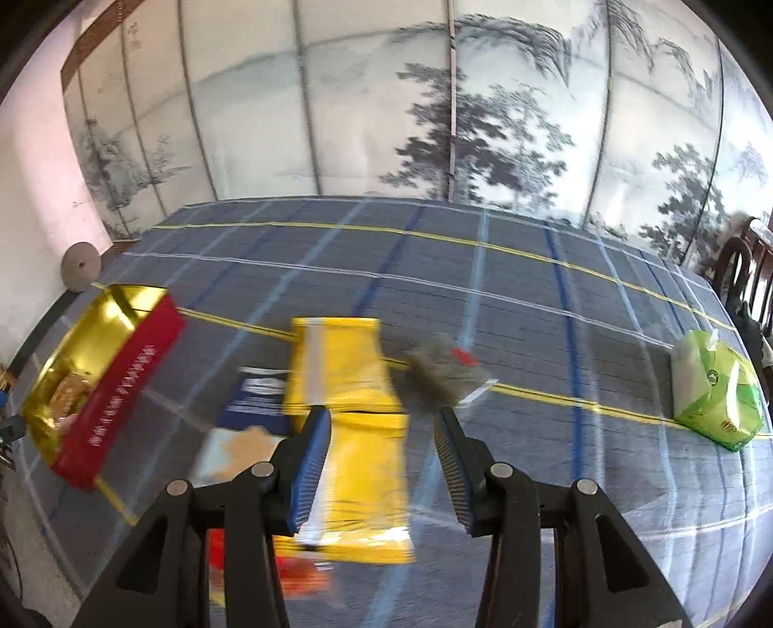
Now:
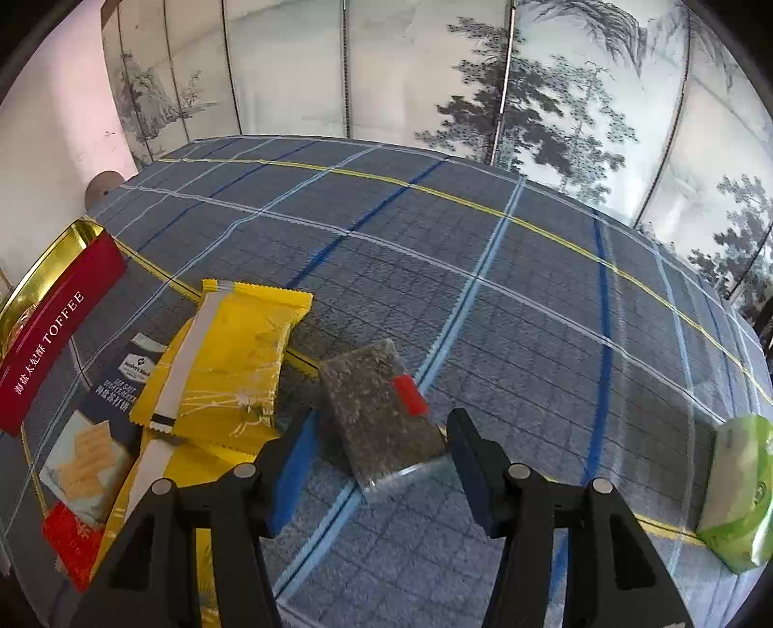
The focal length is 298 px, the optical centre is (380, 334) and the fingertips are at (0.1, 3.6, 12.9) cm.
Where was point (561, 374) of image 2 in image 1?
[542, 338]
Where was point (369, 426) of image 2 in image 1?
[451, 376]
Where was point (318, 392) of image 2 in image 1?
[406, 375]
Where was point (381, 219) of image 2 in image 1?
[397, 261]
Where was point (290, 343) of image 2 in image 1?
[379, 349]
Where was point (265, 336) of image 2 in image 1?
[363, 346]
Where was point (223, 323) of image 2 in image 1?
[329, 343]
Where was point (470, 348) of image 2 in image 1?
[483, 333]
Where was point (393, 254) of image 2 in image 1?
[414, 285]
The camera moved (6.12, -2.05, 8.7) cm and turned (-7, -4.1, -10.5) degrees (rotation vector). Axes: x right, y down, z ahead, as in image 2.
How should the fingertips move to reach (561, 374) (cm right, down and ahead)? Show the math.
Match in image 1: (542, 338)
Lens distortion: large, but it has little effect on this depth
Corrected for the turn = (542, 338) rotated by (7, 4.1, 10.5) degrees = (570, 334)
Disparity in y = 334 − 374 = -40 px
Pixels from centre = 334 − 334 = 0 px
Depth = (focal length × move down − pixels from centre × move ahead) / disparity = (298 × (-2.05) − 0 × 8.7) / (-40) = (-610.9 − 0) / (-40) = -610.9 / (-40) = 15.3 cm
Right of the camera ≈ 10.8 cm
Down from the camera ≈ 2.4 cm
Offset = (right, down, depth) − fingertips = (10.8, 2.4, 15.3) − (0.1, 3.6, 12.9) = (10.7, -1.2, 2.4) cm
If I closed now, would that point be between the fingertips? no
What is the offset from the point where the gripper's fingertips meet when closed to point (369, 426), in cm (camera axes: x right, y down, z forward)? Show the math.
Match in image 1: (451, 376)
Lens distortion: small
Corrected for the turn = (451, 376) rotated by (7, 4.1, 10.5) degrees = (467, 354)
Disparity in x = 467 − 369 = 98 px
Pixels from centre = 467 − 380 = 87 px
Depth = (focal length × move right − pixels from centre × move ahead) / disparity = (298 × 6.12 − 87 × 8.7) / 98 = (1823.76 − 756.9) / 98 = 1066.86 / 98 = 10.9 cm
Right of the camera ≈ -0.4 cm
Down from the camera ≈ 3.5 cm
Offset = (right, down, depth) − fingertips = (-0.4, 3.5, 10.9) − (0.1, 3.6, 12.9) = (-0.5, -0.1, -2.0) cm
If I closed now, would that point be between the fingertips? yes
